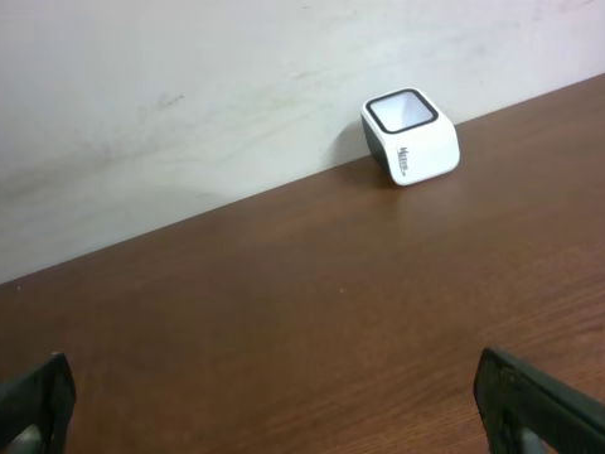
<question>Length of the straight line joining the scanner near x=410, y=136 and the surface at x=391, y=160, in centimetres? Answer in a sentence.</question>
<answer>The surface at x=391, y=160 lies at a distance from the scanner near x=410, y=136 of about 3.7 cm.</answer>
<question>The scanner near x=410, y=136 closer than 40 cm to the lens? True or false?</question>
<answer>False.</answer>
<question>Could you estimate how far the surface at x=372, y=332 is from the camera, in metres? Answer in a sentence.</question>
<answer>In camera coordinates, the surface at x=372, y=332 has a depth of 0.338 m.</answer>
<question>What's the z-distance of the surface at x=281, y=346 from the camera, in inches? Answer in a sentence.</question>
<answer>In camera coordinates, the surface at x=281, y=346 has a depth of 13.8 in.</answer>
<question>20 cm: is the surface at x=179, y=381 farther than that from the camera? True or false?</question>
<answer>True.</answer>
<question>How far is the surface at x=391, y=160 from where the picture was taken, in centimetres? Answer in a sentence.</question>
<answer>The camera is separated from the surface at x=391, y=160 by 51.4 cm.</answer>
